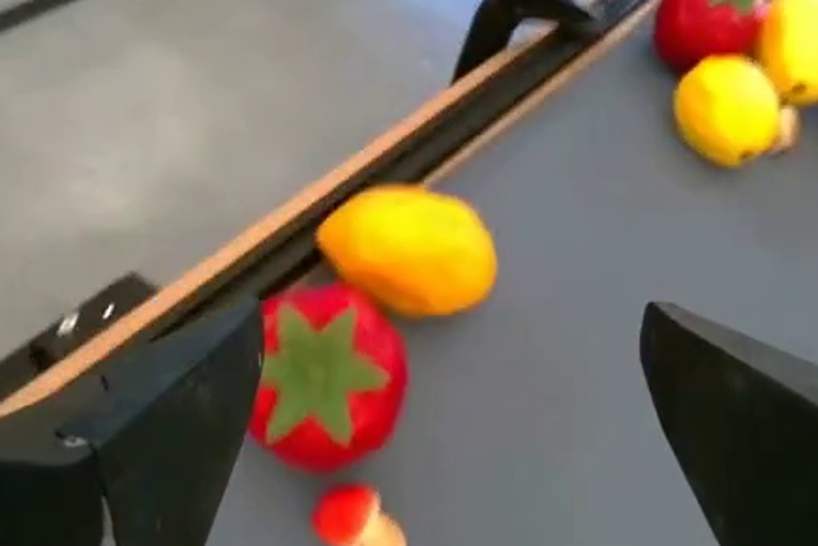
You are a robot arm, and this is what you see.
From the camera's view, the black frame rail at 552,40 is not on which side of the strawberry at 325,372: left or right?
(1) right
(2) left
(2) left
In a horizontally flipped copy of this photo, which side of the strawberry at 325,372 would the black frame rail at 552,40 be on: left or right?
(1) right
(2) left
(2) left
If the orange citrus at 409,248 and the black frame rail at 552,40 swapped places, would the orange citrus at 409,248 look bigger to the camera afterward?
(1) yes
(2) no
(2) no
